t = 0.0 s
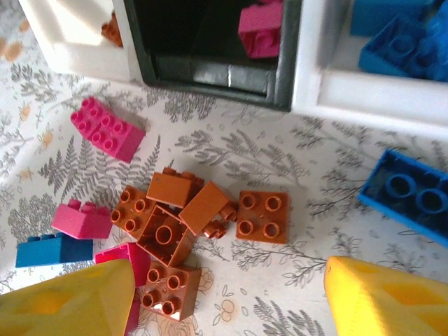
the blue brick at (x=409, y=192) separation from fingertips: 114 mm
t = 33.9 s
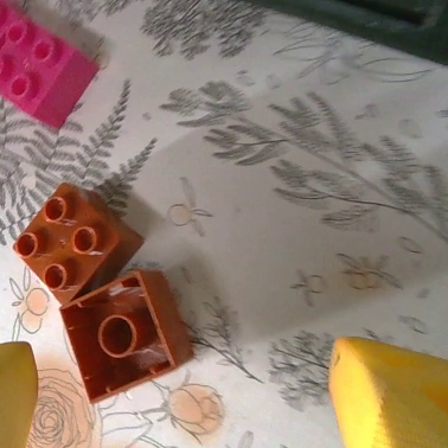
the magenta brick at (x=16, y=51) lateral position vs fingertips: left by 63 mm
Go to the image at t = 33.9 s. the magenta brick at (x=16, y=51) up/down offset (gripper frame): up by 43 mm
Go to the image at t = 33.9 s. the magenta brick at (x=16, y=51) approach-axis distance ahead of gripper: 118 mm
